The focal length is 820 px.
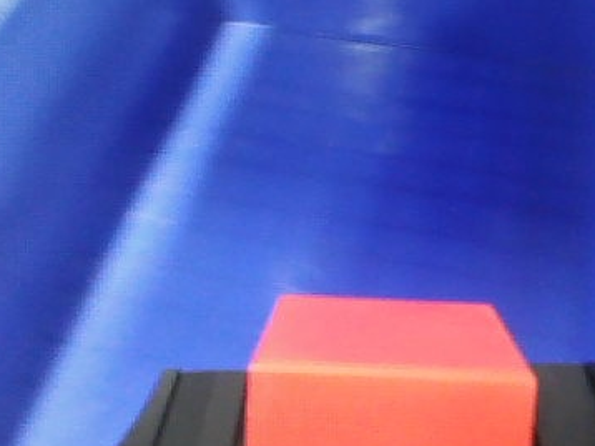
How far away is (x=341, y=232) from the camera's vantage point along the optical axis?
0.54 metres

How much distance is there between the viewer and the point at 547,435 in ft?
0.36

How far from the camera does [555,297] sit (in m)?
0.50

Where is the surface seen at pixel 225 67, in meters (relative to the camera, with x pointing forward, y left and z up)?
(0.653, 0.057, 0.123)

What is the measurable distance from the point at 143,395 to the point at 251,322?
0.07m

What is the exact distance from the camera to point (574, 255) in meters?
0.52

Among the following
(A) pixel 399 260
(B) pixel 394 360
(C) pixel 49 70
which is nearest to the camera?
(B) pixel 394 360

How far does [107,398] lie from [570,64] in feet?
1.36

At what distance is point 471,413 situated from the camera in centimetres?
9.4

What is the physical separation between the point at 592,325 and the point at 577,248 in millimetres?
74

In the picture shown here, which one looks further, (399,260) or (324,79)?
(324,79)

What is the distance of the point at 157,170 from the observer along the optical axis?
0.58 meters

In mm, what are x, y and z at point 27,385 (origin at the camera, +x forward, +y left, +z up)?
(476, 148, -89)

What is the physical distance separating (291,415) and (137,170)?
0.50 m

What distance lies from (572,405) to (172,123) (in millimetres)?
533

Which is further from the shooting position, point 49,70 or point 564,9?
point 564,9

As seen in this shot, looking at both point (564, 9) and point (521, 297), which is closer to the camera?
point (521, 297)

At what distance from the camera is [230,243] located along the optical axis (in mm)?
542

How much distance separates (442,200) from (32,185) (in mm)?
259

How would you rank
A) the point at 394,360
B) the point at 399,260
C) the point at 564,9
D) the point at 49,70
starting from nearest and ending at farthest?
the point at 394,360
the point at 49,70
the point at 399,260
the point at 564,9

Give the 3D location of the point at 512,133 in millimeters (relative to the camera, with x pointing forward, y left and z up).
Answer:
(594, -158, 66)

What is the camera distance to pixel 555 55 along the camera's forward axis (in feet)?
2.05

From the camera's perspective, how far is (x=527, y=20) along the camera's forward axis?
2.000 feet
